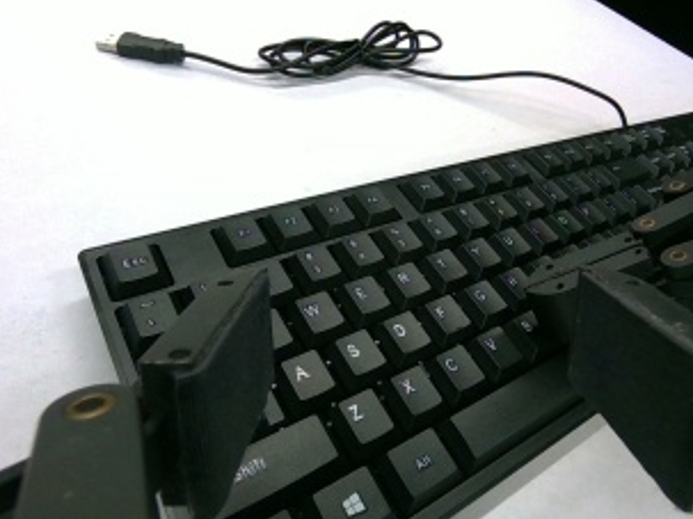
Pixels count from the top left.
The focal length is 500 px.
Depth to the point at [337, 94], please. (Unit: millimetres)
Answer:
308 millimetres
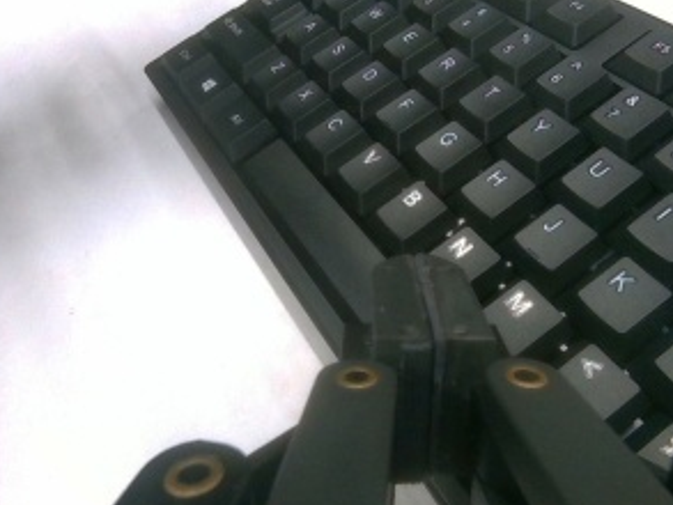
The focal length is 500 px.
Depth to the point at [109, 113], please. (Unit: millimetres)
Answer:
213 millimetres
